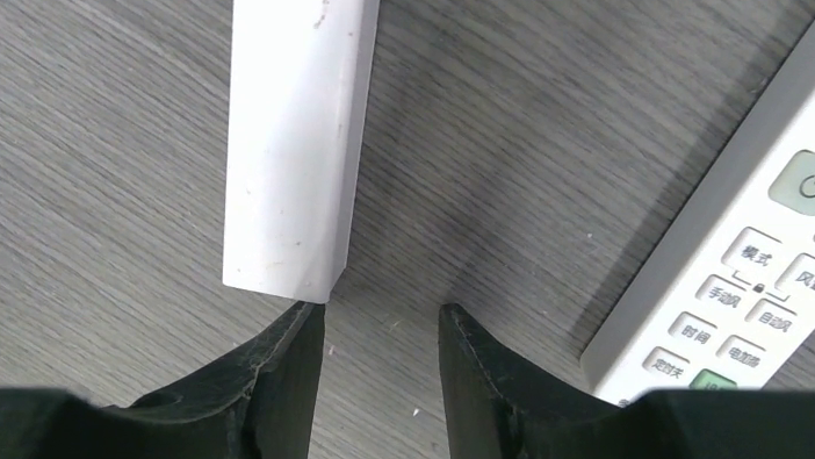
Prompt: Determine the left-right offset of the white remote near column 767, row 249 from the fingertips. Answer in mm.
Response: 89 mm right

